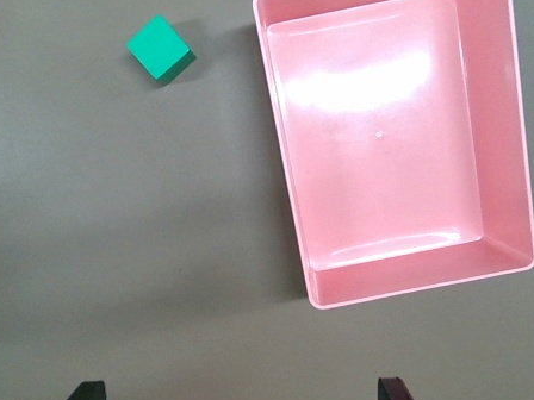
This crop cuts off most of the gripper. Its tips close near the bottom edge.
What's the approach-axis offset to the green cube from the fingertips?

34.3 cm

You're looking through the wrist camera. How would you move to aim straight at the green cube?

10.7 cm left; 20.1 cm up

